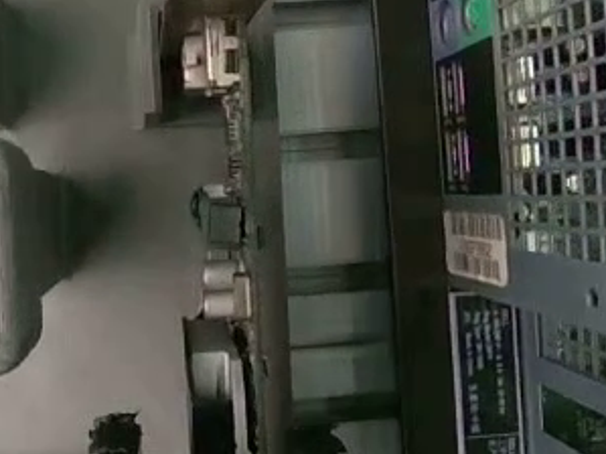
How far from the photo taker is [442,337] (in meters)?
0.236

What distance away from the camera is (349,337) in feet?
0.810

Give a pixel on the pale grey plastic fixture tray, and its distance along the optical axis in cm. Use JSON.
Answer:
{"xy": [73, 61], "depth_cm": 22.6}

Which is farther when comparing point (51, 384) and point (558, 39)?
point (51, 384)

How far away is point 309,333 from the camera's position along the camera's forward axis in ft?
0.805

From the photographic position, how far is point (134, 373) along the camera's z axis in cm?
23.1

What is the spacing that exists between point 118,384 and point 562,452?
0.122 m

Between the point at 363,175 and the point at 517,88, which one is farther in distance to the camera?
the point at 363,175

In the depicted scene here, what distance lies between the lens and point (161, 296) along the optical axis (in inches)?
9.12

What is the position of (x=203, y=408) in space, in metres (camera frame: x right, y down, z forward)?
(-0.020, 0.037, 0.163)

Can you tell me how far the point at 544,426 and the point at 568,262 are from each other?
0.253 ft

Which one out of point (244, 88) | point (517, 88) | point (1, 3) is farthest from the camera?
point (1, 3)

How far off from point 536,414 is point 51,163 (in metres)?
0.154

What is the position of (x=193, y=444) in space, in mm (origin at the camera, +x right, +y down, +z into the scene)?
(-23, 45, 163)

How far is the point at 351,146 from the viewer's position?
244 millimetres

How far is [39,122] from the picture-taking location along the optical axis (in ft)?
0.735

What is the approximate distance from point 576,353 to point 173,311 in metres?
0.107

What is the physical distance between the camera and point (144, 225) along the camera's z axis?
0.755 feet
